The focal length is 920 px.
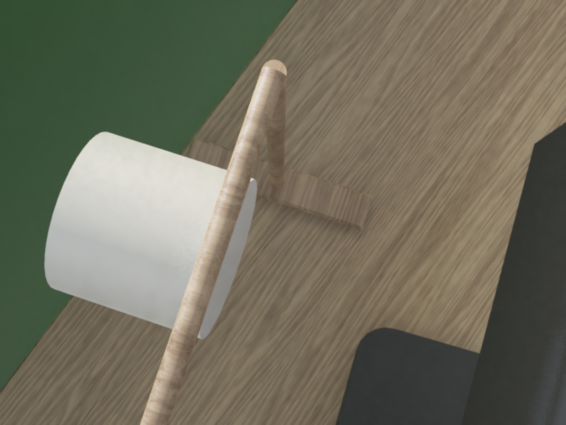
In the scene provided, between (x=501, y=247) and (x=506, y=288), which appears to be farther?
(x=501, y=247)

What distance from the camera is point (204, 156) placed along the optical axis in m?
0.77

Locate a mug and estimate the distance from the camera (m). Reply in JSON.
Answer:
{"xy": [139, 229], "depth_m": 0.450}

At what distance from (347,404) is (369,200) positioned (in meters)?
0.17

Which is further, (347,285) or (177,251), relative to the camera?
(347,285)

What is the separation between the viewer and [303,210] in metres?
0.77

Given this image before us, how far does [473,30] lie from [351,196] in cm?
18.4

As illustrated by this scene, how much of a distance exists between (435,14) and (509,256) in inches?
9.69

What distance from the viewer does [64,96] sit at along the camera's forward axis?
92.1 cm

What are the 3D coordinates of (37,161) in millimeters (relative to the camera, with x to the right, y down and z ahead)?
(-261, -54, 973)

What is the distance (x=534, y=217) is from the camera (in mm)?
631

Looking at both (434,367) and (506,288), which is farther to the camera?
(434,367)

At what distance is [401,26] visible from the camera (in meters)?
0.80

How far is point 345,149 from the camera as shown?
788mm

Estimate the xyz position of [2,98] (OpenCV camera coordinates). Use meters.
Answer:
(-0.243, -0.099, 0.795)

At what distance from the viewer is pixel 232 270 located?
516 millimetres

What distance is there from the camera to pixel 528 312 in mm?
578

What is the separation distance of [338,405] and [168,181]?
36.6 centimetres
